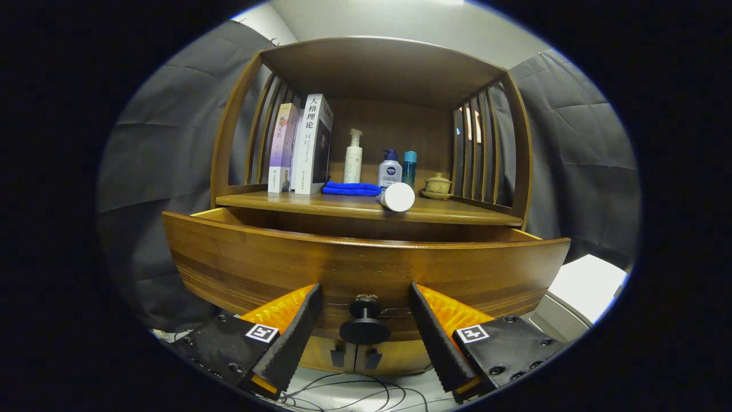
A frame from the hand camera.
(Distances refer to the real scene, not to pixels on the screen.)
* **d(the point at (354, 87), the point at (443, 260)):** 579 millimeters
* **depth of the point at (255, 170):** 366 millimeters
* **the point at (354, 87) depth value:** 442 millimeters
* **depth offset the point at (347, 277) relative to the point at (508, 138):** -781 millimeters
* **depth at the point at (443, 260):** 144 millimeters
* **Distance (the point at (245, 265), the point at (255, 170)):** 316 millimeters
